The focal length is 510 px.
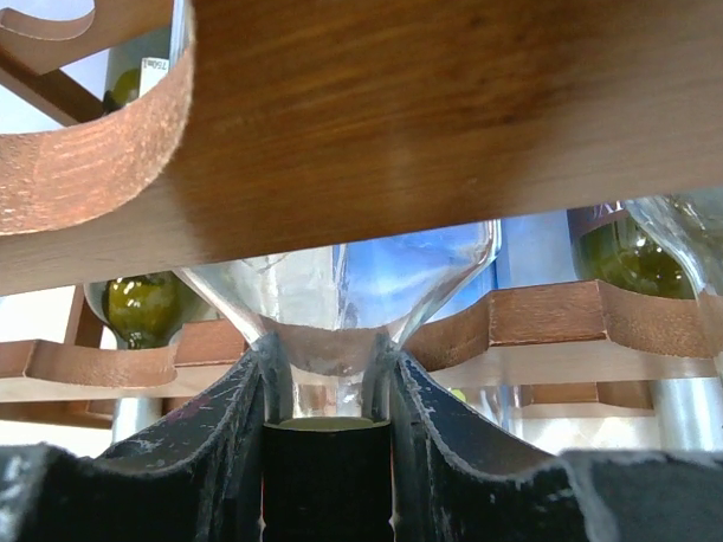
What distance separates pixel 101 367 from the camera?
0.19 m

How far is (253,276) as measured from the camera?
0.11 meters

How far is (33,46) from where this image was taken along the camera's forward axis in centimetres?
29.4

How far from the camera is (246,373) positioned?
111 millimetres

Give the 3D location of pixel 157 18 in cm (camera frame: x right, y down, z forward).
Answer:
(-11.1, -13.7, 27.5)

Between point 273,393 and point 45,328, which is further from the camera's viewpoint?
point 45,328

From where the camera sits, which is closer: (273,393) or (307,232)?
(307,232)

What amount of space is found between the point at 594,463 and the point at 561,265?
24.4cm

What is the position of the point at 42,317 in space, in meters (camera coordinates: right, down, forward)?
(-0.268, 0.039, 0.417)

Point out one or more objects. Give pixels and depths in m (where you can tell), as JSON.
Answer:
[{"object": "scalloped rail", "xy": [507, 98], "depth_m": 0.042}, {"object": "clear glass wine bottle", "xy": [400, 270]}]

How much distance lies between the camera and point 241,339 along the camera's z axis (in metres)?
0.15

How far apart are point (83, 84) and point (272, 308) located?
34.0 cm

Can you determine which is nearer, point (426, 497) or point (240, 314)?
point (426, 497)

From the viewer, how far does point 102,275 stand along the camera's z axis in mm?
71

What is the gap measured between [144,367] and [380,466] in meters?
0.11

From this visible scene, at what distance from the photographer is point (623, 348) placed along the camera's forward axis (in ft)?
0.39

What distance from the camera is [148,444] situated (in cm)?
7.4

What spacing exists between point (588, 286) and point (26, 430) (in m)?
0.43
